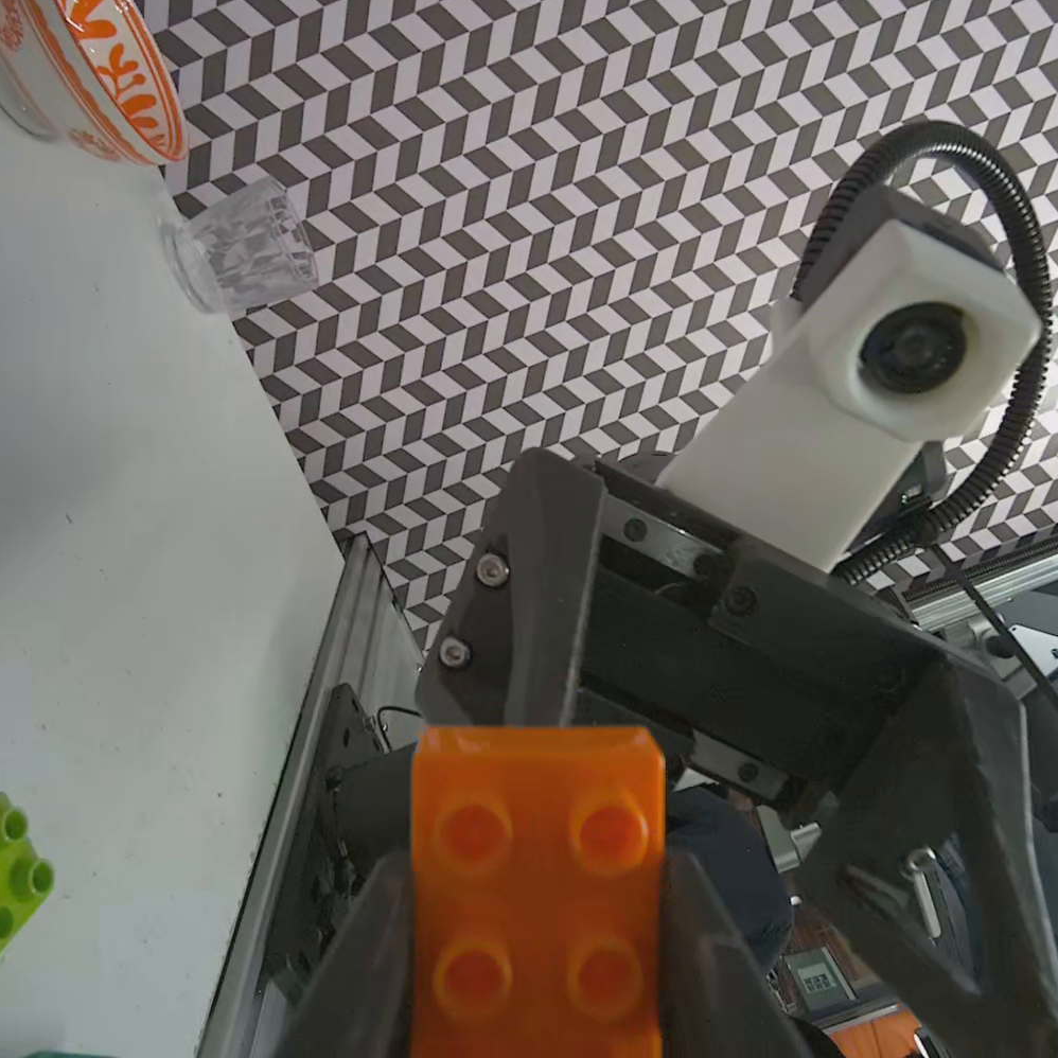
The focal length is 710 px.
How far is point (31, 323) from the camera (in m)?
0.31
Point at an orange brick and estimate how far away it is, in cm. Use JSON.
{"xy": [569, 928], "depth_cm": 8.1}
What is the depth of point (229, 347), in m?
0.54
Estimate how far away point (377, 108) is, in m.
0.57
